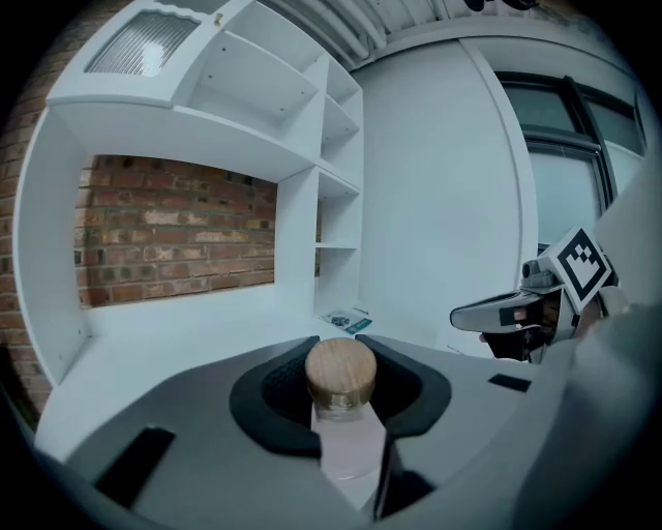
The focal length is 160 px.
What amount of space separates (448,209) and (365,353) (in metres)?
0.704

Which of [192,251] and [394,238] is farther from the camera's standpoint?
[394,238]

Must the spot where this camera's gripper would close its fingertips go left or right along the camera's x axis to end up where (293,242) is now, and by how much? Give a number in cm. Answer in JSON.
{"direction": "left", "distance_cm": 14.2}

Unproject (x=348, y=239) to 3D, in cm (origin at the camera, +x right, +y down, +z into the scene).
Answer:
(7.2, -11.1, 70.3)

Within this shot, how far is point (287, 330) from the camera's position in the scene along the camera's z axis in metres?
0.420

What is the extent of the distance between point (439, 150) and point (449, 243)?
427 millimetres

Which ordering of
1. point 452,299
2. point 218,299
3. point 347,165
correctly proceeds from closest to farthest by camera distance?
point 218,299
point 452,299
point 347,165

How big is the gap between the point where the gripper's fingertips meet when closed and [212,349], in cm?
37.0

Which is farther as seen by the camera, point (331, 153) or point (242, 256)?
point (331, 153)

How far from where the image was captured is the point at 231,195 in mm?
511

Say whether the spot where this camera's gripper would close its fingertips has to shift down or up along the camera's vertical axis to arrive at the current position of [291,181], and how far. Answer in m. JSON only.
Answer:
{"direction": "up", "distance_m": 0.353}

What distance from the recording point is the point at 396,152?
639 mm

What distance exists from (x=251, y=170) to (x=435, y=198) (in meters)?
0.722

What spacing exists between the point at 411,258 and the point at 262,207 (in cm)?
68.5

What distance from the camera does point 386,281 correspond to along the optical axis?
27.80 inches

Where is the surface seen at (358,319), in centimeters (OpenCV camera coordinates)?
(9.0, 19.0, 51.3)

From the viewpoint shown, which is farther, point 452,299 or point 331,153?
point 331,153

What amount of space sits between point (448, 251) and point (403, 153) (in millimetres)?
500

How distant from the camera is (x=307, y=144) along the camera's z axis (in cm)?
43.8

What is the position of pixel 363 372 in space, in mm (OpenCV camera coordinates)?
(16, 57, 72)

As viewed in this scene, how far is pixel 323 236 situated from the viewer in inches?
31.37

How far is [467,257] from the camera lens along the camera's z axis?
511 mm

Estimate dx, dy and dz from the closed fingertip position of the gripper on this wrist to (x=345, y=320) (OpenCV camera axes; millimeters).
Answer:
(38, 133, 387)

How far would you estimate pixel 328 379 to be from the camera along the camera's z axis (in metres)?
0.070

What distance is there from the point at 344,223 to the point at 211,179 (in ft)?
1.887

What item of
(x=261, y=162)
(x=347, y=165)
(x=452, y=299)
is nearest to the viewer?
(x=261, y=162)

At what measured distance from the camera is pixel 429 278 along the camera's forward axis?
0.599 meters
